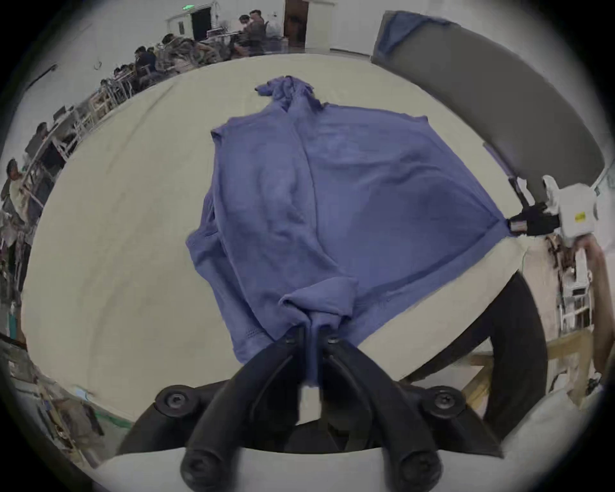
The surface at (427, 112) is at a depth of 43 cm.
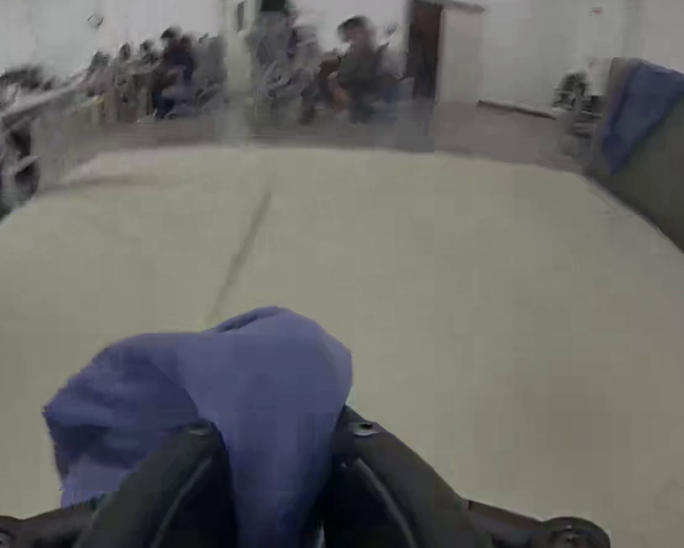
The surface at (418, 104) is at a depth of 578 cm.
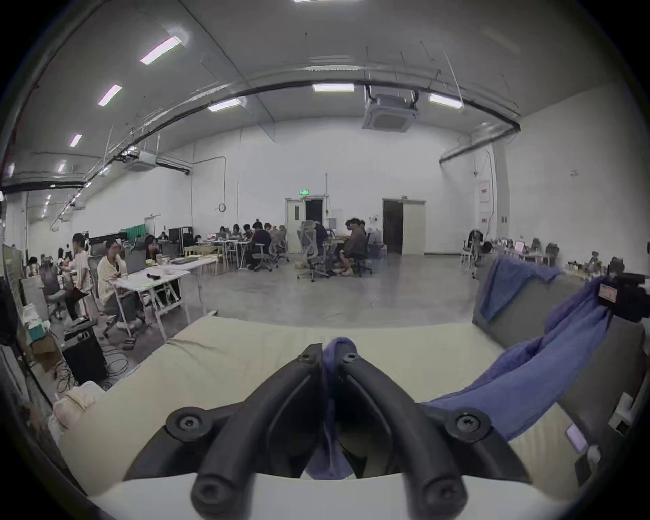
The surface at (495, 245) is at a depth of 396 cm.
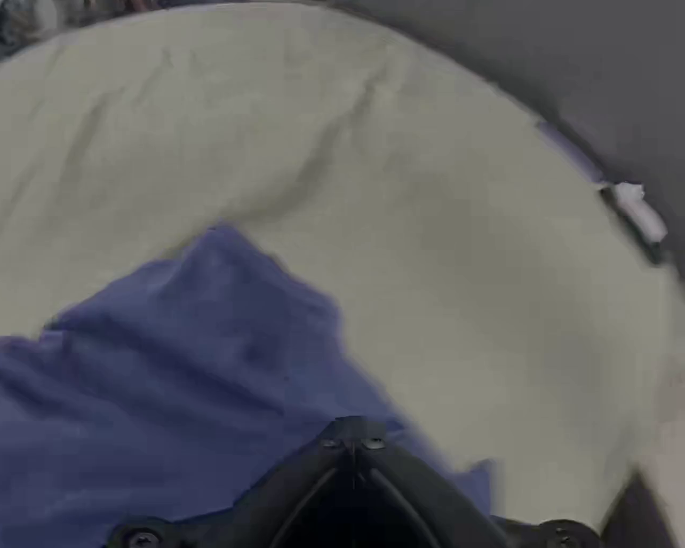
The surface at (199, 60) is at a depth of 33 cm.
